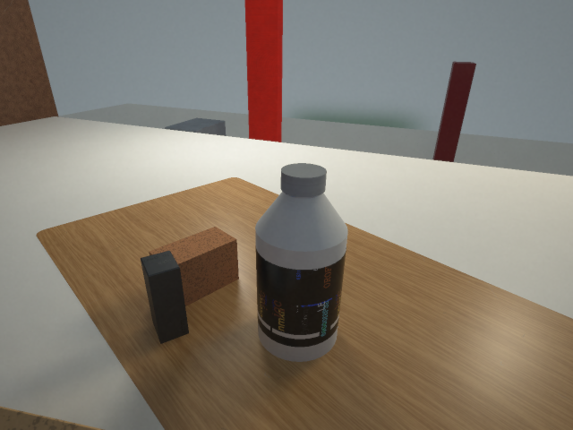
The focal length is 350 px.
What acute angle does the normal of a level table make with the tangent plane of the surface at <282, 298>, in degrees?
0 deg

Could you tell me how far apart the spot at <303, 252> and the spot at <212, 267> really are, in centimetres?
13.2 cm

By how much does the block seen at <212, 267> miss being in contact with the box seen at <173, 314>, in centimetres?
0.4 cm

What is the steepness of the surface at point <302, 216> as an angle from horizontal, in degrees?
54 deg

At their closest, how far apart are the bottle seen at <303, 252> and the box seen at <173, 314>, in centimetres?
5.6 cm

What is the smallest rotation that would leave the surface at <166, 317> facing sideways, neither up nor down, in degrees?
0 deg

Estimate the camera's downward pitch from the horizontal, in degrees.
26 deg

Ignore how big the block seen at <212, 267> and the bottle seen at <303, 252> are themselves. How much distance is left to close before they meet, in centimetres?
5.6 cm

